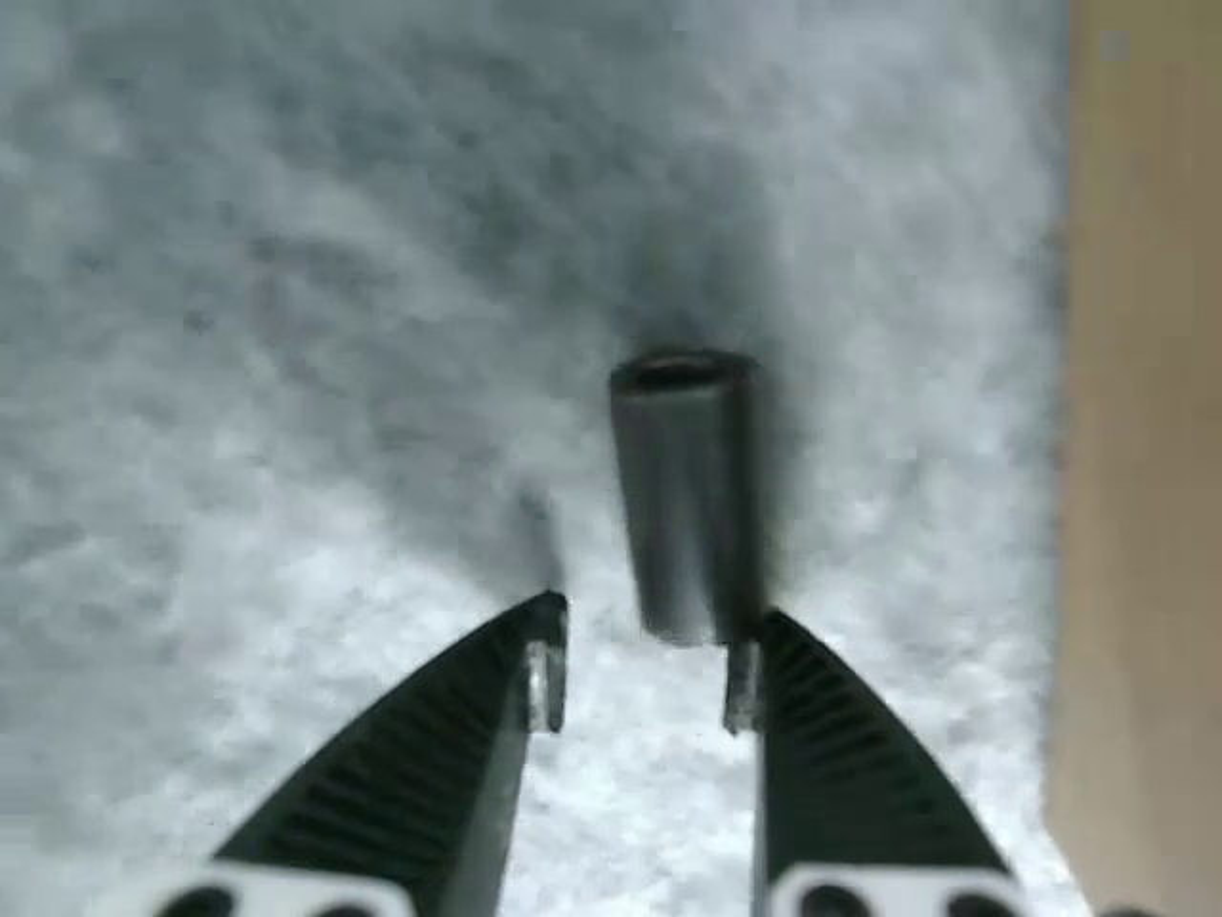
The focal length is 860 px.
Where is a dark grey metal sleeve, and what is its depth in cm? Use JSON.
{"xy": [682, 488], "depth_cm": 10.1}
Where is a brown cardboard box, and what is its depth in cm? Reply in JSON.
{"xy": [1146, 480], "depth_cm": 9.3}
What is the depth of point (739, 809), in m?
0.141
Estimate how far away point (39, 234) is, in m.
0.106
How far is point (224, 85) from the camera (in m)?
0.100
